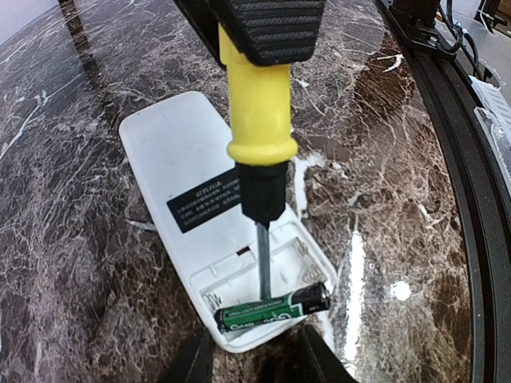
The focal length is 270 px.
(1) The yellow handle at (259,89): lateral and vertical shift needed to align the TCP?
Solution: Right: 0.0 centimeters, then up: 8.4 centimeters
